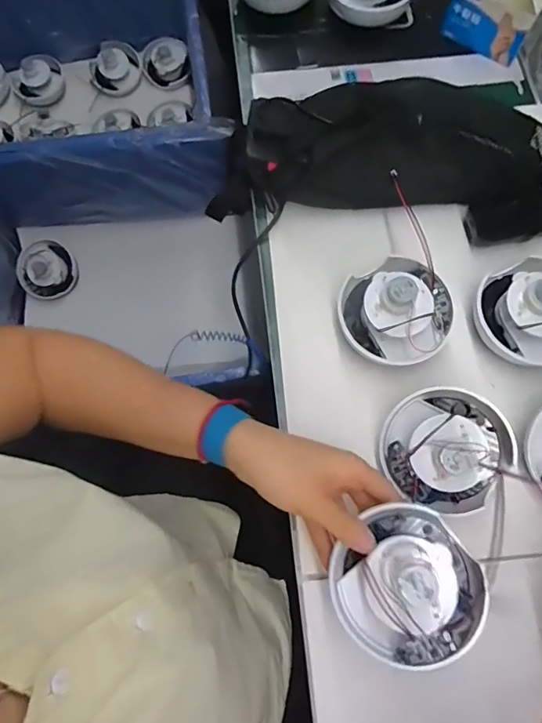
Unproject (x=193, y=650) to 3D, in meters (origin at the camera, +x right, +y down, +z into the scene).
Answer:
(-0.046, 0.174, 0.286)

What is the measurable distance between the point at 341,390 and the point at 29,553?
30.3cm

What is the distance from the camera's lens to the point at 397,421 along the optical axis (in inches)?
17.19

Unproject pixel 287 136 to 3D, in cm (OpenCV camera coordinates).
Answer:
(1.8, -23.8, 50.2)

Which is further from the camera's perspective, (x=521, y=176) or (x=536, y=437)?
(x=521, y=176)

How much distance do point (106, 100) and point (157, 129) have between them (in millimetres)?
398

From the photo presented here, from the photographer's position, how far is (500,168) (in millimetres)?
500

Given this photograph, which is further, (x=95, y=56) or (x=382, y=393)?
(x=95, y=56)

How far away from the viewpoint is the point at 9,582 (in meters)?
0.25

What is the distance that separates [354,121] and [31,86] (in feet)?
2.91

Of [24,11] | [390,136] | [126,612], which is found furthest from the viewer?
[24,11]

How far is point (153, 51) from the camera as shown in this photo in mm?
1032

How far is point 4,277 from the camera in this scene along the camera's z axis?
32.56 inches

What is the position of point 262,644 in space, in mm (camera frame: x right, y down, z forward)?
(-7, 258, 432)

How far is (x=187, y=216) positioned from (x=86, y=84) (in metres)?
0.42

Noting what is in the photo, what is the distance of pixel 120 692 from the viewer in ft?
0.80

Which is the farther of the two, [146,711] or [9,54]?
[9,54]

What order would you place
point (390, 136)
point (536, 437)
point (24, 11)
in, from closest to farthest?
point (536, 437) < point (390, 136) < point (24, 11)

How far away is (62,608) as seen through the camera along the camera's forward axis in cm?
25.7

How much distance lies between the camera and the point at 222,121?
747mm

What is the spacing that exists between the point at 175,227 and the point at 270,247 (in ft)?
1.65

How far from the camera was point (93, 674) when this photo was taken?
0.24m

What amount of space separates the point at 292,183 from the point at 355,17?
0.870 feet
